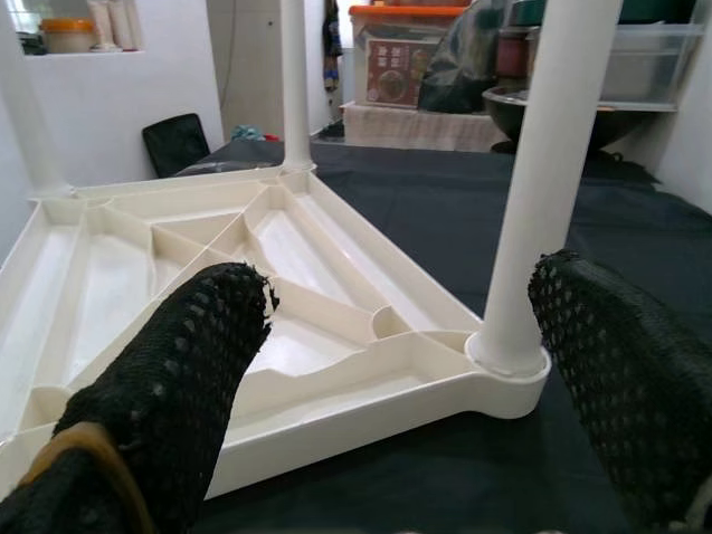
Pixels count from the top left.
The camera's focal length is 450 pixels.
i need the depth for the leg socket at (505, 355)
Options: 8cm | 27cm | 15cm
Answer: 27cm
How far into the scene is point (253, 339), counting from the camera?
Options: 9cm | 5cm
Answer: 9cm
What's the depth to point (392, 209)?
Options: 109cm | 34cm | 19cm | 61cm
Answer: 61cm
